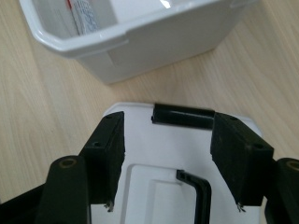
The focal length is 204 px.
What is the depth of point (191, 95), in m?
0.249
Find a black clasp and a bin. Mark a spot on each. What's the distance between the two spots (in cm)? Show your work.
Black clasp: pixel (184, 115), depth: about 21.7 cm
Bin: pixel (137, 42), depth: about 14.2 cm
Gap in the image plane: about 7.0 cm
Depth gap = 21.7 - 14.2 = 7.5 cm
Total distance = sqrt(gap in the image plane^2 + depth gap^2) = sqrt(7.0^2 + 7.5^2) = 10.3 cm
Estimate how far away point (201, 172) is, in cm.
23.7
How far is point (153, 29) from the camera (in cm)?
12.8
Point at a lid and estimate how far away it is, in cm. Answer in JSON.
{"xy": [156, 158], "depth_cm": 23.2}
